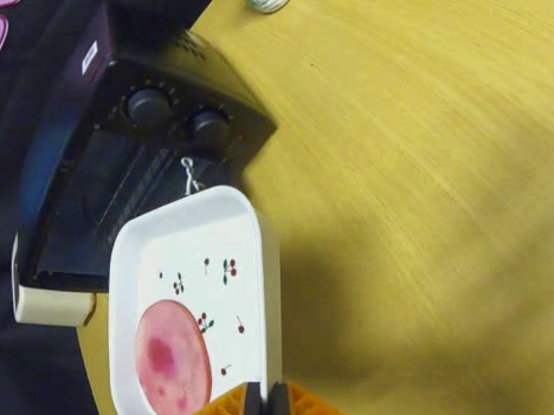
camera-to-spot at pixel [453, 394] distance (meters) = 0.215
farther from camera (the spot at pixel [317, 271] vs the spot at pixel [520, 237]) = spot at pixel [317, 271]
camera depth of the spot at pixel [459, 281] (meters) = 0.235
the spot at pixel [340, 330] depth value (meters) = 0.293
